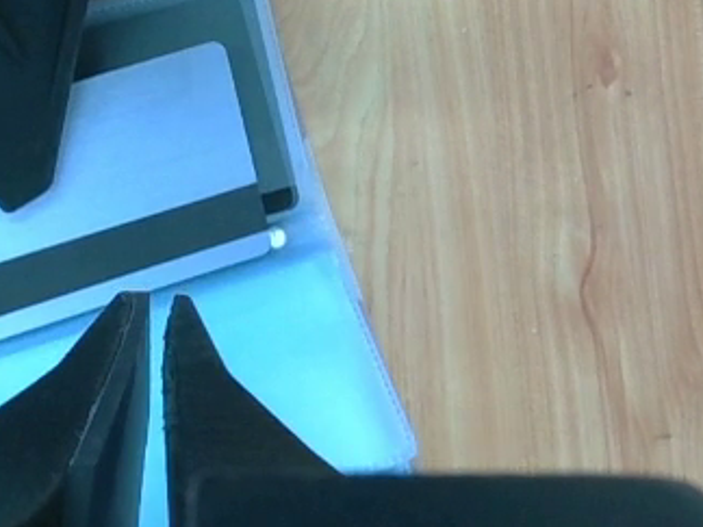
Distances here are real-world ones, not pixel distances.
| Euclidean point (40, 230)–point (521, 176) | 13 cm |
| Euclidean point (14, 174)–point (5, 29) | 3 cm |
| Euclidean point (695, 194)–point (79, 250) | 16 cm |
